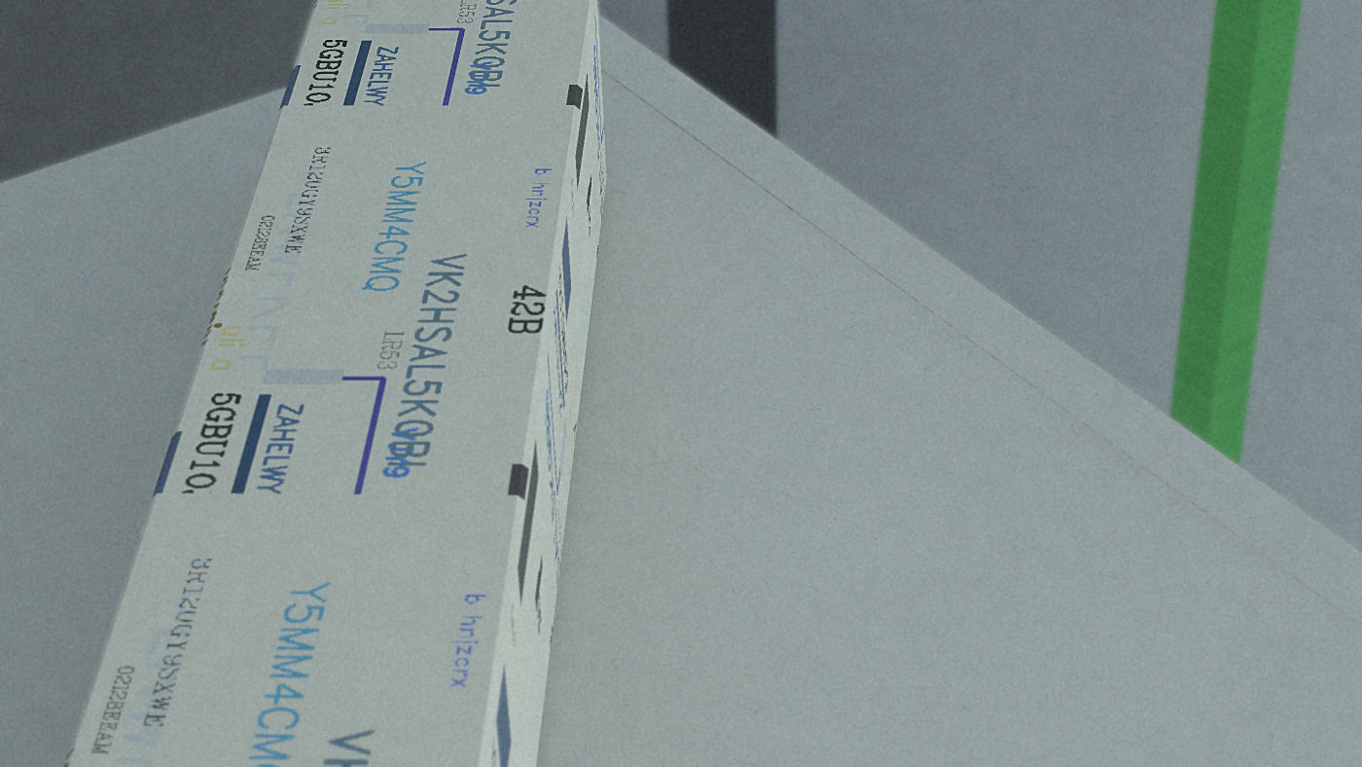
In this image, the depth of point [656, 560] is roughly 34.9 cm.
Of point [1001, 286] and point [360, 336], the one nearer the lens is point [360, 336].
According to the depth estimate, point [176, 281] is 40.8 cm from the camera.
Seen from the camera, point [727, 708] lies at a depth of 32.6 cm.
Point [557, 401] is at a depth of 34.4 cm.
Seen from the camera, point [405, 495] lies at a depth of 30.3 cm.
